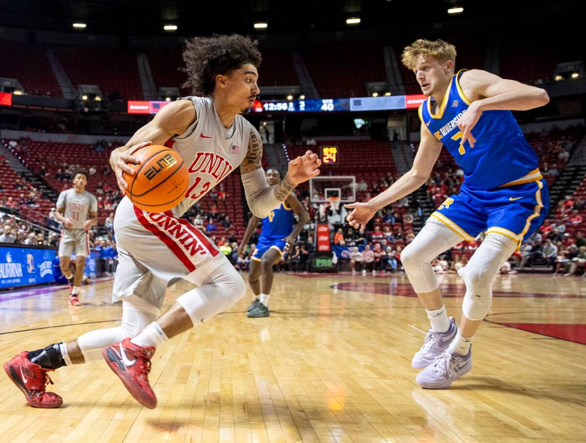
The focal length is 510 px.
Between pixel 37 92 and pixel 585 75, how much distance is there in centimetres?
2795

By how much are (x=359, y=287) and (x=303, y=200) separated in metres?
11.5

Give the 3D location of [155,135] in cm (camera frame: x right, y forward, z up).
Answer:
(-63, 234, 39)

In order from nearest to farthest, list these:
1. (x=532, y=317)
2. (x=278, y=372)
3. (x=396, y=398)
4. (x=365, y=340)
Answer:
(x=396, y=398) → (x=278, y=372) → (x=365, y=340) → (x=532, y=317)

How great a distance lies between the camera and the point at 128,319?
8.45ft

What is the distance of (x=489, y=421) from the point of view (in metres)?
2.31

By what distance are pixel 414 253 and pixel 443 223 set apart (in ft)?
0.87

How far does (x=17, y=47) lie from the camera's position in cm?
2934

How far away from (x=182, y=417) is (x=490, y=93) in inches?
95.3

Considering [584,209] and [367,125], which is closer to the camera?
[584,209]

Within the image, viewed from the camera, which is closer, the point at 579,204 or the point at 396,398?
the point at 396,398

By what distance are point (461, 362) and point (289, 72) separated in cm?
2917

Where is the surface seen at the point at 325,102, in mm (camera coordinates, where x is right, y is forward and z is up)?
(1745, 27484, 6428)

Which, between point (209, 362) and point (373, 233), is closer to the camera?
point (209, 362)

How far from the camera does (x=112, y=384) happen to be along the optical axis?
299 cm

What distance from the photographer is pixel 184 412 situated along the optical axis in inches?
97.1

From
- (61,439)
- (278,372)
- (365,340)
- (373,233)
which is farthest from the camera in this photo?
(373,233)

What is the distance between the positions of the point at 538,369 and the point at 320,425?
1838 millimetres

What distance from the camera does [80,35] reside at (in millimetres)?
31094

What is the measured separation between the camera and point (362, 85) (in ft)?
97.6

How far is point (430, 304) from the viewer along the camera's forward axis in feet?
11.1

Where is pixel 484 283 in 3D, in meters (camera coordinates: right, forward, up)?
(1.09, 2.89, -0.35)

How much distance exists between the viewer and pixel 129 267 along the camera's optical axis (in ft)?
8.30
